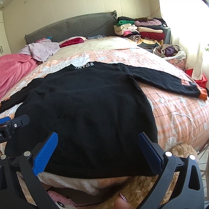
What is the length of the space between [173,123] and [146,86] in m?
0.147

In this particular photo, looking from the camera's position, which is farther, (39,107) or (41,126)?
(39,107)

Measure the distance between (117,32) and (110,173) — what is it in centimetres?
216.8

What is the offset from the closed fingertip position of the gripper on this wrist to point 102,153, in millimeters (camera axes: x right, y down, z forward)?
(5, 59, 51)

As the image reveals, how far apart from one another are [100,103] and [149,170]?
0.667 ft

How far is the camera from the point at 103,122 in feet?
0.715

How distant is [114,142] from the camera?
0.624ft

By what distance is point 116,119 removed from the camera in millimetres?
221

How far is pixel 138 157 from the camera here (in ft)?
0.563

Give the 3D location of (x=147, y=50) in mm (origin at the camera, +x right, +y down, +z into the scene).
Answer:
(772, -956, 1438)

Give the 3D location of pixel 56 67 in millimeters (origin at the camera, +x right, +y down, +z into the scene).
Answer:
(-304, -239, 553)

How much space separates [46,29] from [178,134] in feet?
8.547

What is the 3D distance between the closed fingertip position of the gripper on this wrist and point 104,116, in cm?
10.0

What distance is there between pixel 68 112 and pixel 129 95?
17.0 cm

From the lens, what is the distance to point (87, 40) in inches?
58.42

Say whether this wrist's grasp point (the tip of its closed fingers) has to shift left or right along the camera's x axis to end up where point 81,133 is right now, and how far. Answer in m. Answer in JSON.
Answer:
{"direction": "left", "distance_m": 0.041}

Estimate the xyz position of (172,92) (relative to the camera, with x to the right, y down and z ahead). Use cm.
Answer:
(23.1, -4.1, 27.2)

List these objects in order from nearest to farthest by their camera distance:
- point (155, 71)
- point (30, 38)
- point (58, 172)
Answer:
point (58, 172)
point (155, 71)
point (30, 38)

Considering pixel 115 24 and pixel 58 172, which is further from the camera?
pixel 115 24

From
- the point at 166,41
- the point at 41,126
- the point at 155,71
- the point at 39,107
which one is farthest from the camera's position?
the point at 166,41

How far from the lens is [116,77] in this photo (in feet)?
1.125

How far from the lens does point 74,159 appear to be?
0.175 meters

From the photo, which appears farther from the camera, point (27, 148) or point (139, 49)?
point (139, 49)

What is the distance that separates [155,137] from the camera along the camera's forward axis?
6.82 inches

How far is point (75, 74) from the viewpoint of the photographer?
1.338ft

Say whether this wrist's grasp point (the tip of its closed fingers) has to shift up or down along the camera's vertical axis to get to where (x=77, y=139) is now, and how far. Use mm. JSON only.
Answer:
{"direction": "down", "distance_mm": 37}

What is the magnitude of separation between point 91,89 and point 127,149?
202 mm
